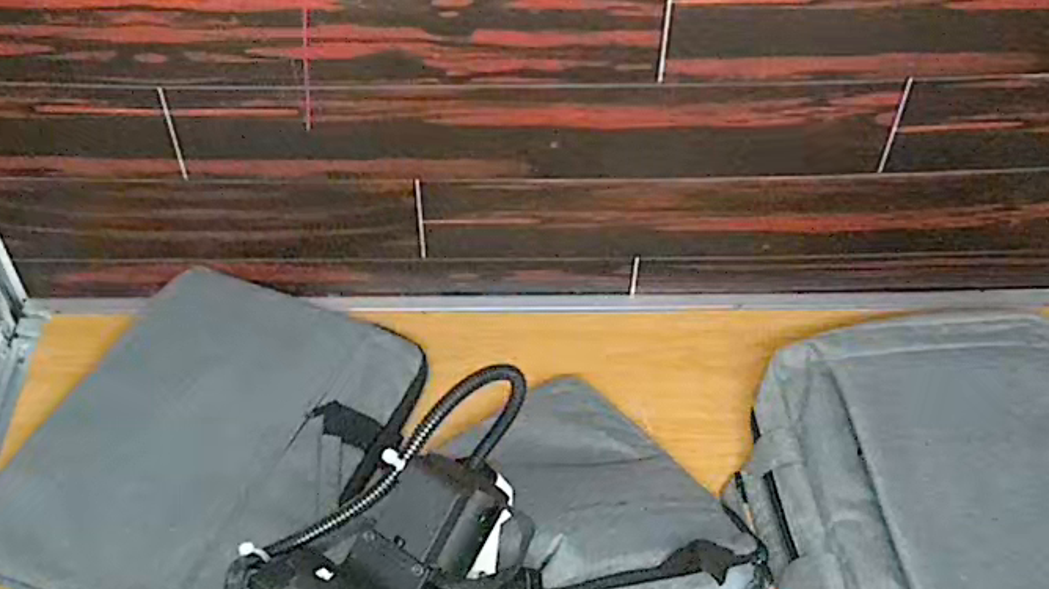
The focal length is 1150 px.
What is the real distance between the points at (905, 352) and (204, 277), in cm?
70.5
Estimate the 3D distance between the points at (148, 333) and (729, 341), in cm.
60.0
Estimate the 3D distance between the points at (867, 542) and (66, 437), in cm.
73.5
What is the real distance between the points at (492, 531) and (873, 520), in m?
0.433
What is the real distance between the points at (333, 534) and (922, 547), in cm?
52.7
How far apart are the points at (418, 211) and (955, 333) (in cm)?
53.7
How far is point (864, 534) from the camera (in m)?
0.975
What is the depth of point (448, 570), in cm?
67.0
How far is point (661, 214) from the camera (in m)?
1.157
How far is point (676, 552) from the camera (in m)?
0.871
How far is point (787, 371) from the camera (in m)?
1.097
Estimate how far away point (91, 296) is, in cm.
126.5
